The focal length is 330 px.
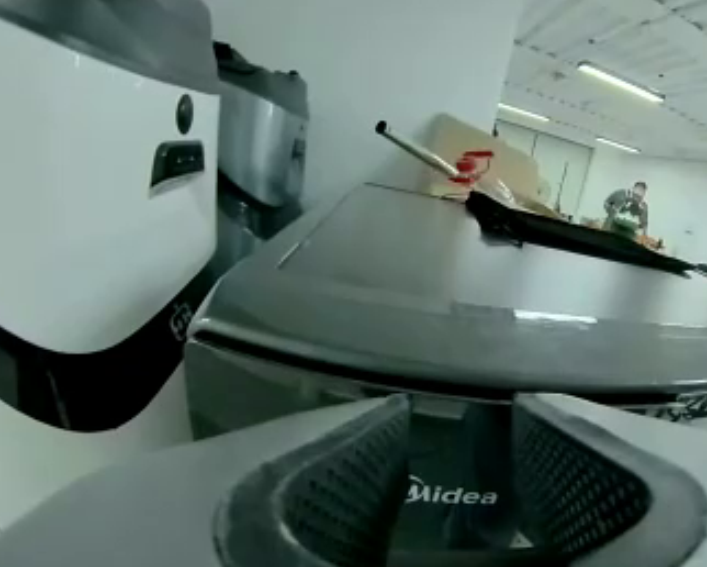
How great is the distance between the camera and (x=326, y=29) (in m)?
1.191

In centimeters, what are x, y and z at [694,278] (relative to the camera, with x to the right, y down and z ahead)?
(47.7, 1.0, 31.3)

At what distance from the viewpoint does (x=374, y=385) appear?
0.116 m

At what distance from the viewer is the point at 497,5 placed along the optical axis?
1.094 meters

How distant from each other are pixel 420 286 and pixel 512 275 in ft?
0.280

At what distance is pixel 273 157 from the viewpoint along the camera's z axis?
960 mm

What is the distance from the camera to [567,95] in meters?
3.317

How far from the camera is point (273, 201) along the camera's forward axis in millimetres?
1010

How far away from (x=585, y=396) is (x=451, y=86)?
5.008 feet

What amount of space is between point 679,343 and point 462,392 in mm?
142

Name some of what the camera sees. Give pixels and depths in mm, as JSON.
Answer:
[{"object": "detergent drawer", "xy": [453, 499], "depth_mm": 122}]

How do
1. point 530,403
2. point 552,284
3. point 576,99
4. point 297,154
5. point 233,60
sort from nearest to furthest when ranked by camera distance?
point 530,403 < point 552,284 < point 233,60 < point 297,154 < point 576,99

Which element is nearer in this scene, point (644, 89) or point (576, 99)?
point (644, 89)

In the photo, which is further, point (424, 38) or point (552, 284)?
point (424, 38)

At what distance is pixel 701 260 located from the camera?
10.696ft

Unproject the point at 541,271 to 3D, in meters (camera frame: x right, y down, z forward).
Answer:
(0.148, -0.007, 0.237)

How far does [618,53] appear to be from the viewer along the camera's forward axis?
2.018m

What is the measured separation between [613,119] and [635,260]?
198.09 inches
